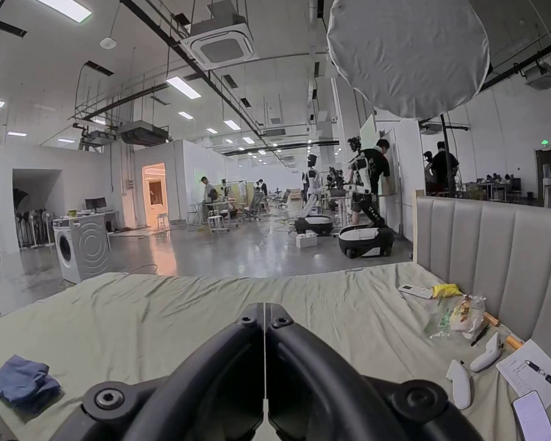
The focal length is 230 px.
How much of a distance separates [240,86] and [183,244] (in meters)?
5.963

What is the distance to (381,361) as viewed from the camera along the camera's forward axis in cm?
46.3

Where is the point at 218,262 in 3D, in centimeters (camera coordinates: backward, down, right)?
(-319.2, 61.8, -82.8)

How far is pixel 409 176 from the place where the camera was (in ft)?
9.013

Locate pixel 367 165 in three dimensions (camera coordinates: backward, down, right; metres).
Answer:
(-2.513, -0.652, 1.108)

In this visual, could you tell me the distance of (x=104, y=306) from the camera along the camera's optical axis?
2.522 ft

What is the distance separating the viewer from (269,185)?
721.6cm

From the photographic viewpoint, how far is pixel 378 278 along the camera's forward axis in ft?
3.161

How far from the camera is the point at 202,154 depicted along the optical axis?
24.284 feet

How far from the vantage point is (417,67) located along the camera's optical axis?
30.83 inches

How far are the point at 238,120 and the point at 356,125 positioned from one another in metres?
4.160

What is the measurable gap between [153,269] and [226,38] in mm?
3563

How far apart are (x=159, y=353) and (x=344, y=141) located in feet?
19.733

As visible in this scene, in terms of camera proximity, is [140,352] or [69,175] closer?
[140,352]

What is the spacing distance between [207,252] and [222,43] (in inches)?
135.61

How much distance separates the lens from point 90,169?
565.6 cm

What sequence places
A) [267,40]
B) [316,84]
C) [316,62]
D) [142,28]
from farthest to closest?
[316,84] > [316,62] > [267,40] > [142,28]

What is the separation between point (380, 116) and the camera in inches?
221.61

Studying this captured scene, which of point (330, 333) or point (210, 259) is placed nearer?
point (330, 333)

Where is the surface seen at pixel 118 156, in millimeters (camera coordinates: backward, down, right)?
(-6274, -2156, -5389)

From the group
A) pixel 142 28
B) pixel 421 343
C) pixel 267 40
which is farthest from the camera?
pixel 267 40

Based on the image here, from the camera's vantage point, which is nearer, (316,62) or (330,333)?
(330,333)

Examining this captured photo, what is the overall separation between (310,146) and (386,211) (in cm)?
399.6
